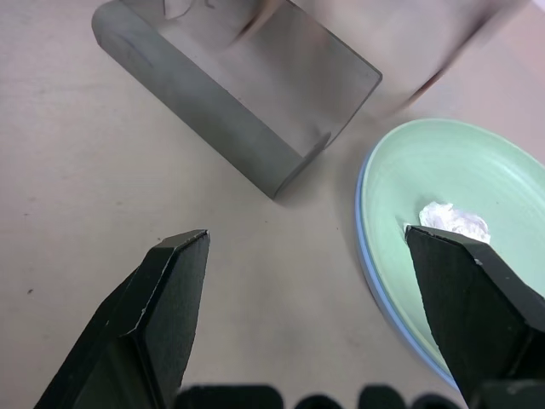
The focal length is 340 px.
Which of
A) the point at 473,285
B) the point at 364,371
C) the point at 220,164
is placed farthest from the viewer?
the point at 220,164

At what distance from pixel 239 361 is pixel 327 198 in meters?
0.110

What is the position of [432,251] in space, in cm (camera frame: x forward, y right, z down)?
(8.7, 4.3, 1.2)

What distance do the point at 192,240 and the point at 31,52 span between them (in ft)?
0.633

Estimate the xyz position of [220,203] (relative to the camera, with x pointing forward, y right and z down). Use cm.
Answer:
(19.2, -2.7, -0.1)

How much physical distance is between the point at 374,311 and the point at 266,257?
6.9cm

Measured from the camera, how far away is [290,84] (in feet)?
0.823

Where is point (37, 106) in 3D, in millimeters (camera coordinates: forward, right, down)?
(184, -128, -54)

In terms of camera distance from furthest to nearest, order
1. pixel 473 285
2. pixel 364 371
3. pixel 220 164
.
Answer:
pixel 220 164 → pixel 364 371 → pixel 473 285

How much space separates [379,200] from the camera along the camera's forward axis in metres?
0.219

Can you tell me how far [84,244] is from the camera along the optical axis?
160mm

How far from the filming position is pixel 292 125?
0.766ft

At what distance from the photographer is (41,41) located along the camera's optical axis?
20.4cm

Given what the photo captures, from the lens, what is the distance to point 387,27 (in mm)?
342

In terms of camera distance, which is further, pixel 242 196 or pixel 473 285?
pixel 242 196

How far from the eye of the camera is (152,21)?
0.202 metres

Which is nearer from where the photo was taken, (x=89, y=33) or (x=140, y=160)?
(x=140, y=160)

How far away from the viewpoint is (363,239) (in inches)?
7.17

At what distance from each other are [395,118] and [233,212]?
0.561 feet

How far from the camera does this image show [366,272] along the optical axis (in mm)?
182

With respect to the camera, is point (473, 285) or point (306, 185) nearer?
point (473, 285)

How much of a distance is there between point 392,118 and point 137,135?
7.86 inches

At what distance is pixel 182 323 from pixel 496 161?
0.273 meters
